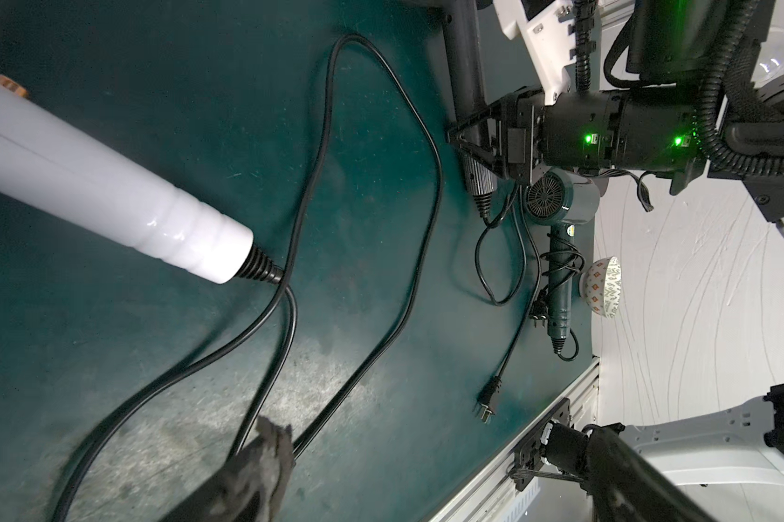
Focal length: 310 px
does the gripper need to shift right to line up with the plug at 487,398
Return a boolean.
True
If I'm looking through this camera, how far away is the plug at 487,398? In meters, please. Leave out the unit.
0.40
